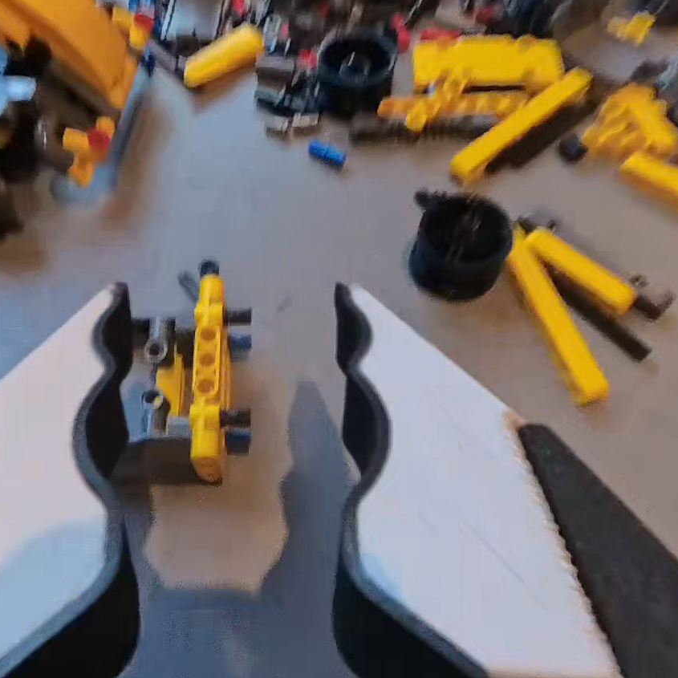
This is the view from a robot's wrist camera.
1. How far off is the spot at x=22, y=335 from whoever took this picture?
I'd estimate 0.213 m.
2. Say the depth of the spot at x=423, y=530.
Maybe 0.080 m.
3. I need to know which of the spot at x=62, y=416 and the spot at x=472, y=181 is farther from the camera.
Probably the spot at x=472, y=181.
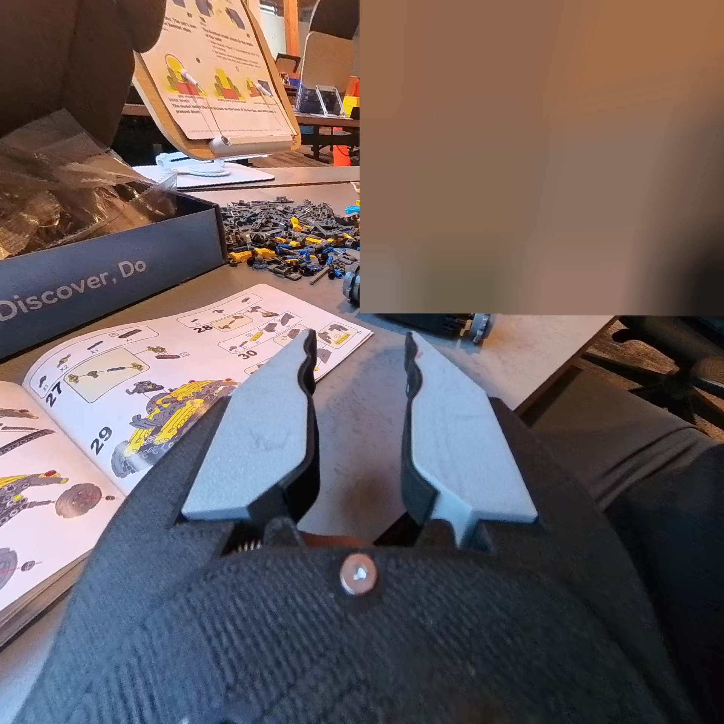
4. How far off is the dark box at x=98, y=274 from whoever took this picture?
I'd estimate 0.213 m.
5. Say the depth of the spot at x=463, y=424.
Maybe 0.084 m.
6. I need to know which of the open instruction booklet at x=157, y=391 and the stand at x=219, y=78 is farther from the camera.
Probably the stand.
